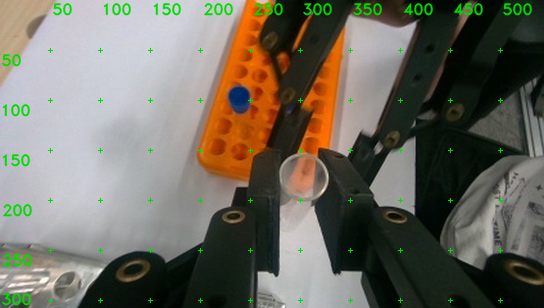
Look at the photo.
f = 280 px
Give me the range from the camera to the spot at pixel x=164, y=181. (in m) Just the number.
0.302
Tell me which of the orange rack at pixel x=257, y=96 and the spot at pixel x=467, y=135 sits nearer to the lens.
orange rack at pixel x=257, y=96
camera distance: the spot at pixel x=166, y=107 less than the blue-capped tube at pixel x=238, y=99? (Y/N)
N
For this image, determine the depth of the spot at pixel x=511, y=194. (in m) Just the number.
0.359
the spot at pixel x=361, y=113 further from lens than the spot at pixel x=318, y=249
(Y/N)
Y
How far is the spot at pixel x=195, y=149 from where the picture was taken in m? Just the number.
0.317
